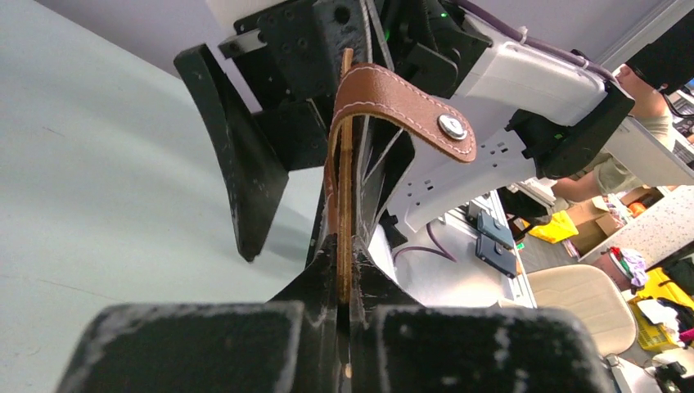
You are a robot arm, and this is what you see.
Q: how much farther is the surface at (313, 202) compared to the surface at (234, 153)
(in cm) Number only.
A: 45.6
Q: What distance is there between the surface at (37, 224) and the surface at (119, 284)? (in cm) Number only.
A: 11.0
Q: which is deeper the surface at (452, 138) or the surface at (37, 224)
A: surface at (37, 224)
